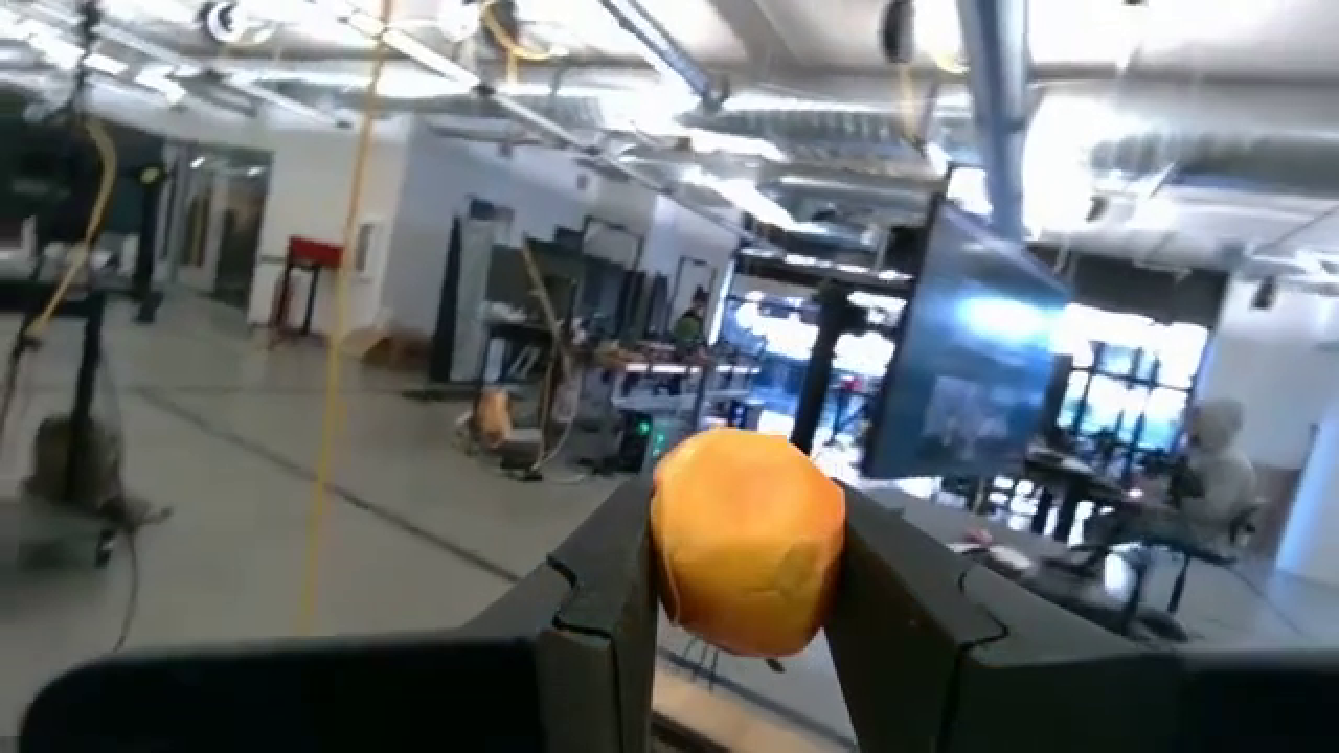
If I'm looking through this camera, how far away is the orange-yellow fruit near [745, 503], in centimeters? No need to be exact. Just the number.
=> 8
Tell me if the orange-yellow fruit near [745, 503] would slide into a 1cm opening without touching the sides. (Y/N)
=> N.
